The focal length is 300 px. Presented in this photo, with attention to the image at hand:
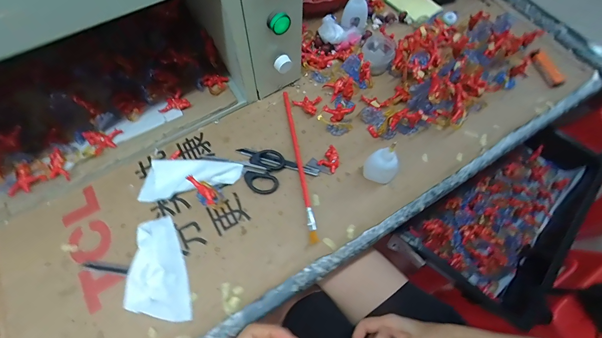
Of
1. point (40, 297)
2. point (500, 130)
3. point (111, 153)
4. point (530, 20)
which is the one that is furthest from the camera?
point (530, 20)

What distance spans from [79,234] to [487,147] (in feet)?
2.060

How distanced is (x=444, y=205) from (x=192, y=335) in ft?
1.757

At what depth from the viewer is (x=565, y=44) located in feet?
1.931

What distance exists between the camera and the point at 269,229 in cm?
42.3

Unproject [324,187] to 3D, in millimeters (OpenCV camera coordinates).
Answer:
(35, 27, 448)

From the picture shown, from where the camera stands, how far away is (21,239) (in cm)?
41.2

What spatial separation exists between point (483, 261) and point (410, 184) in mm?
314

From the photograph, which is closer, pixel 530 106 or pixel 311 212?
pixel 311 212

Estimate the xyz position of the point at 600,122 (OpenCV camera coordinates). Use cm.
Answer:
(83.0, -12.9, 83.1)

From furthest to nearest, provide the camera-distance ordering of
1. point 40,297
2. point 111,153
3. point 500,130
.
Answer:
point 500,130
point 111,153
point 40,297

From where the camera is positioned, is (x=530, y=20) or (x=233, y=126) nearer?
(x=233, y=126)

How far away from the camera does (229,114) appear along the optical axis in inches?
19.66

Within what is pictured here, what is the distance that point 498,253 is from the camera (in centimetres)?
61.2

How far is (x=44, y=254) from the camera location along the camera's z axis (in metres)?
0.403

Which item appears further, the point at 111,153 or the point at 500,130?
the point at 500,130

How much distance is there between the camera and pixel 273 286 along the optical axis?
1.296 feet

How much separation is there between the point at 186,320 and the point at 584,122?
1.087 m

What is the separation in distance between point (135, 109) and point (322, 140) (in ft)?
0.969

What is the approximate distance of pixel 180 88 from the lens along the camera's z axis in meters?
0.493

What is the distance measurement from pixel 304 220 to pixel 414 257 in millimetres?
285

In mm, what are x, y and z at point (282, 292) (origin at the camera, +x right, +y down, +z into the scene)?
(-25, 162, 393)

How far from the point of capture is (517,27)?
0.577m
